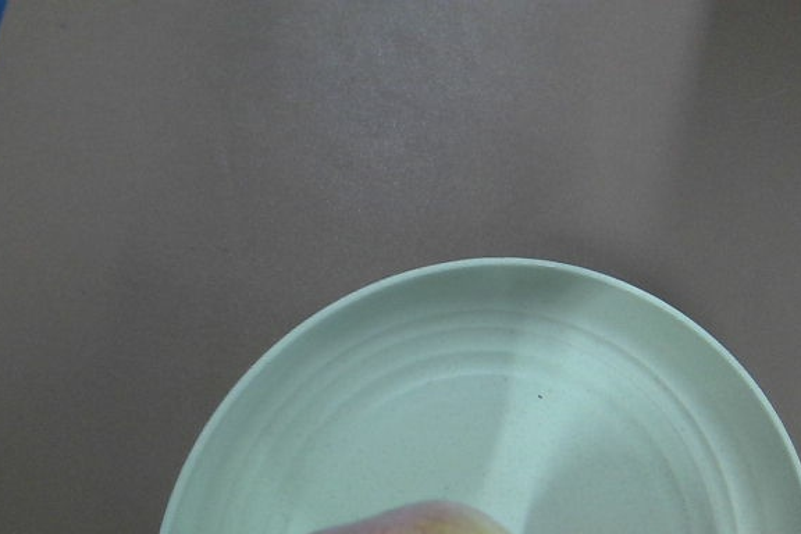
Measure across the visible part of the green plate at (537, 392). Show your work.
True span ≈ 20.7 cm
Edge pixels: (181, 473), (786, 434)
Span in pixels = sqrt((786 - 181)^2 + (473 - 434)^2) = 606 px
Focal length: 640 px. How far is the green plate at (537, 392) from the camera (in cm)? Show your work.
Distance from the camera = focal length * true span / span in pixels = 640 * 20.7 / 606 = 21.9 cm
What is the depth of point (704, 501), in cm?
24.0
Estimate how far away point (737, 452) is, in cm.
23.4
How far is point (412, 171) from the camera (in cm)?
23.9
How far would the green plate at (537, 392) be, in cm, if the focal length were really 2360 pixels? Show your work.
Distance from the camera = focal length * true span / span in pixels = 2360 * 20.7 / 606 = 80.6 cm
